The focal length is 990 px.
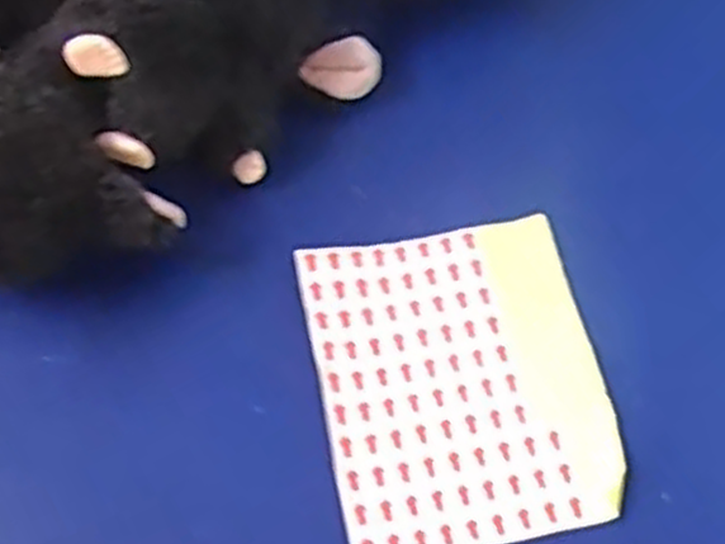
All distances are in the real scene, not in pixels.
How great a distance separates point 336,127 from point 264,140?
0.116 feet

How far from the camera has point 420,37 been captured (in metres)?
0.417

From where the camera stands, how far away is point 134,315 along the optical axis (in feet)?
1.191

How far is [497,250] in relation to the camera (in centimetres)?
38.6

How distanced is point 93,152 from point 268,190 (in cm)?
7.2

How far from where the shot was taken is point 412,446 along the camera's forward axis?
13.78 inches

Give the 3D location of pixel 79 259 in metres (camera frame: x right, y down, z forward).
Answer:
(-0.101, -0.005, 0.351)

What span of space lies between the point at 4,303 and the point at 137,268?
0.159 ft

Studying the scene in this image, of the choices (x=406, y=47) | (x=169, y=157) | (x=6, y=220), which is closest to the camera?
(x=6, y=220)

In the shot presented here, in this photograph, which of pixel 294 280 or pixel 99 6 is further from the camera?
pixel 294 280

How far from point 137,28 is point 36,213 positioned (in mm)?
75

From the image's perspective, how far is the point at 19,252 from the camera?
34.1 cm

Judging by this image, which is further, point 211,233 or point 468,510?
point 211,233

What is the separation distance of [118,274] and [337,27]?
13.7cm

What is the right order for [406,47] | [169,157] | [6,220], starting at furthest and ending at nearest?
[406,47] > [169,157] > [6,220]

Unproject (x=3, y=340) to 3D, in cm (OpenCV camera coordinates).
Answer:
(-13.1, 2.5, 36.0)

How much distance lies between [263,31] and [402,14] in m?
0.063

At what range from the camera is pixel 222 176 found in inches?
15.16

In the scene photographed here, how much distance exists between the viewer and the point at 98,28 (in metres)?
0.339

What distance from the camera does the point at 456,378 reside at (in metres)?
0.362

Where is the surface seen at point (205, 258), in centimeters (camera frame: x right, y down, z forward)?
(-5.9, -0.5, 37.0)

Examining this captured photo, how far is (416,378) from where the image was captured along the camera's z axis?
362 millimetres

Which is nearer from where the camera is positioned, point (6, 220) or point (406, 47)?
point (6, 220)
